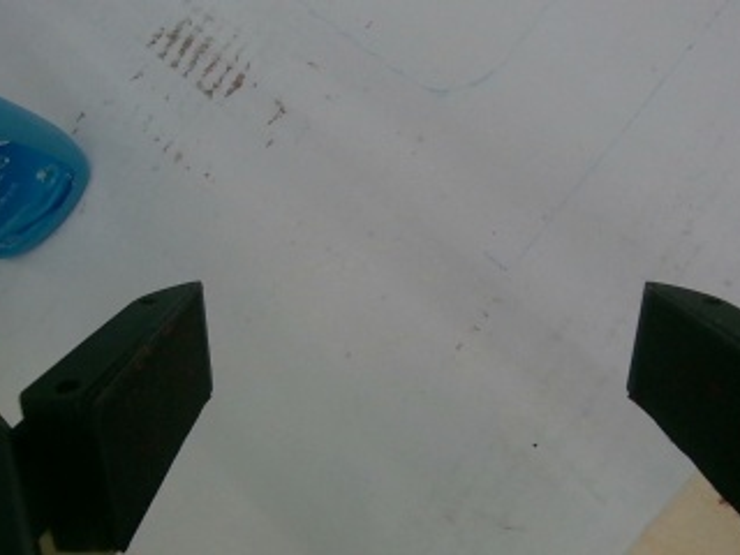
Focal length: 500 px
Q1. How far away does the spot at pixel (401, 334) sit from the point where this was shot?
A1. About 25.9 cm

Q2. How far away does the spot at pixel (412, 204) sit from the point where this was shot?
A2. About 26.7 cm

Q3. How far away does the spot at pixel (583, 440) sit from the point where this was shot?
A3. About 23.6 cm

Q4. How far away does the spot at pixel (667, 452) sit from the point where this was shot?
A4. About 22.9 cm

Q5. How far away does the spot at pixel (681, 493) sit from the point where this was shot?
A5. About 22.7 cm

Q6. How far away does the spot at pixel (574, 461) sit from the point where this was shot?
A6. About 23.6 cm

